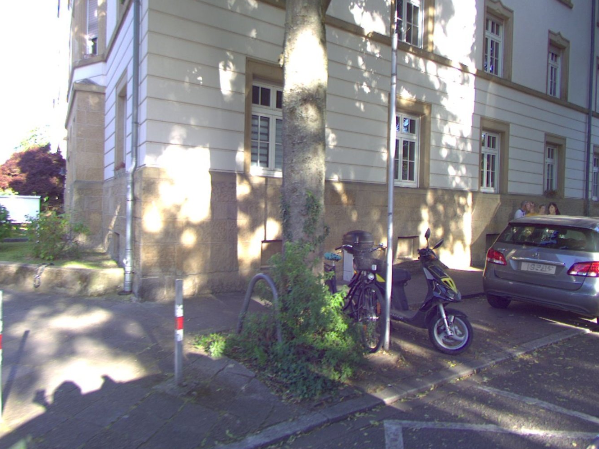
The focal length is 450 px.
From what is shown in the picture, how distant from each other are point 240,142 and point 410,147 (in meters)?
5.32

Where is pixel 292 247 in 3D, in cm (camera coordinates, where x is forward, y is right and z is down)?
(431, -7, 21)

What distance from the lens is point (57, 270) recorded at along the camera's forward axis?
685 centimetres

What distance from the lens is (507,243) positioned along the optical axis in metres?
7.40

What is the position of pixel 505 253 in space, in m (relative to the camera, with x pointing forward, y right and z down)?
(7.39, 3.19, 0.43)

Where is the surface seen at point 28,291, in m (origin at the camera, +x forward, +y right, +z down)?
(6.77, -4.33, 1.03)

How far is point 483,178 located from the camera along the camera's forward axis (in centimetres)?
1267

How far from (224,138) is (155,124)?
4.02 feet

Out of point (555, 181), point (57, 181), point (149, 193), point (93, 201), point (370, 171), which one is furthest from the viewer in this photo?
point (57, 181)

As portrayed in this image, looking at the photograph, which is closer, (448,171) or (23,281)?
(23,281)

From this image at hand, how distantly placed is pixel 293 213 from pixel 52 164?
697 inches

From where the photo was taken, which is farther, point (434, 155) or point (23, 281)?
point (434, 155)

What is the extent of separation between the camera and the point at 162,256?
265 inches

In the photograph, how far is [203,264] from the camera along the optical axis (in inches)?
283

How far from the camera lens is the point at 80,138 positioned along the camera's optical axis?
1066cm

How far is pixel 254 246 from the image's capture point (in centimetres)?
784

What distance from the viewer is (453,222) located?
464 inches

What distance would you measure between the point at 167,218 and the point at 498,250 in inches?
205

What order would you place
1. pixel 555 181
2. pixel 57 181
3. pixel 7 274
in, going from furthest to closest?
pixel 57 181 > pixel 555 181 > pixel 7 274

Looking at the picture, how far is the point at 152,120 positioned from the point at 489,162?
10.1m

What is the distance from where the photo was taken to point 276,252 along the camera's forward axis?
4.34m

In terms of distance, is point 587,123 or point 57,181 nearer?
point 587,123

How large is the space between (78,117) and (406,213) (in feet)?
27.1
